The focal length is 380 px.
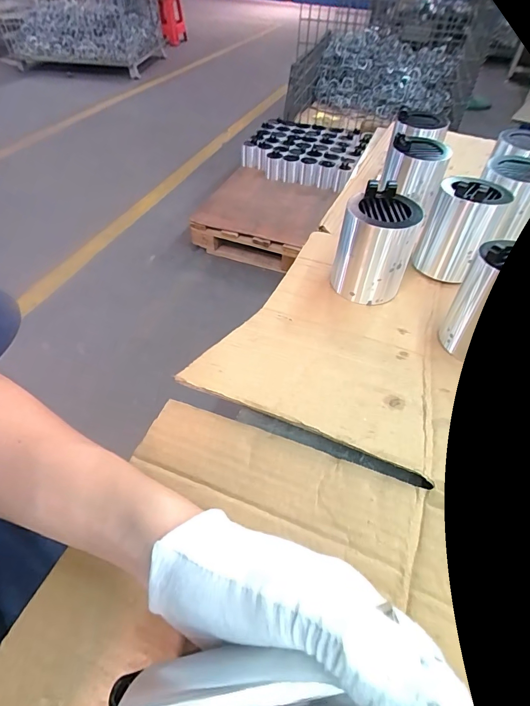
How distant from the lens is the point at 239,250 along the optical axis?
1.80 m

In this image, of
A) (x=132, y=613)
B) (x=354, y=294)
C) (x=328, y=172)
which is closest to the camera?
(x=132, y=613)

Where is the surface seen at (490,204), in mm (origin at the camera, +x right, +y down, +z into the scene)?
(270, -179, 453)

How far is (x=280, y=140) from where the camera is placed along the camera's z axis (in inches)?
85.36

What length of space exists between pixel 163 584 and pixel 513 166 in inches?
25.94

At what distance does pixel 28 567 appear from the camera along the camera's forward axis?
30.8 centimetres

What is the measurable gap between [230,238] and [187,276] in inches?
10.87

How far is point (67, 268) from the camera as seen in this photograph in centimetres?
171.5

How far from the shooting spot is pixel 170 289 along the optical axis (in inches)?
69.11

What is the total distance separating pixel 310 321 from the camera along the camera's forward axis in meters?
0.46

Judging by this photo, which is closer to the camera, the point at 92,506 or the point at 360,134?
the point at 92,506

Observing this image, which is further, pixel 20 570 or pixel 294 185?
pixel 294 185

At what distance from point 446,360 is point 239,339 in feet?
0.76

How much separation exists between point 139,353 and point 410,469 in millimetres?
1338

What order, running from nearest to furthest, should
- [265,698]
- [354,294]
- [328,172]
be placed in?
[265,698] < [354,294] < [328,172]

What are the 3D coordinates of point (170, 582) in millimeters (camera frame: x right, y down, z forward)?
(-41, 99, 163)

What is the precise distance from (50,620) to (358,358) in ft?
1.03

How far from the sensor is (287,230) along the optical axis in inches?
67.58

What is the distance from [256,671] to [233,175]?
2371mm

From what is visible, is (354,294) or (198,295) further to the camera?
(198,295)

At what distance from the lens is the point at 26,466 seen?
0.686 feet

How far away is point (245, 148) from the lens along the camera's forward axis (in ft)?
7.23

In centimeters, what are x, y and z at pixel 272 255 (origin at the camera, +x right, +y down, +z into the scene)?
(3.4, -45.3, 174.8)
